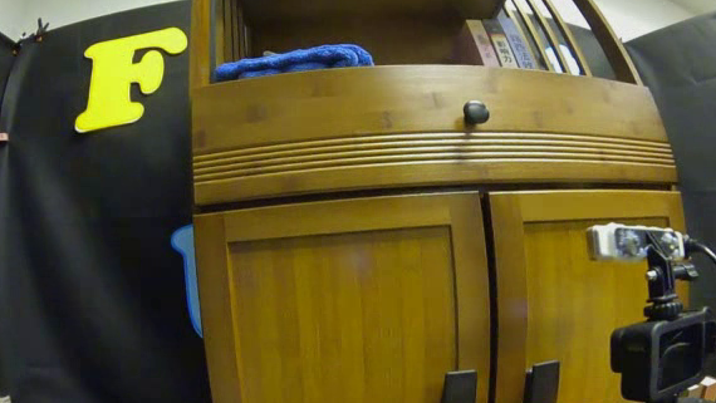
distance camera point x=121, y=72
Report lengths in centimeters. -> 83.7 cm
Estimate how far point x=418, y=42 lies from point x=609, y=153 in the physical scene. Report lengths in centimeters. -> 59.6 cm
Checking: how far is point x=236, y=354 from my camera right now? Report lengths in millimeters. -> 342 mm
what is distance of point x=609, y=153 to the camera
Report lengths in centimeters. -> 39.7 cm
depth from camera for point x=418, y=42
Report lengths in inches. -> 34.0 in
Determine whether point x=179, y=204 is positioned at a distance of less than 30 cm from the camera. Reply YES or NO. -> NO
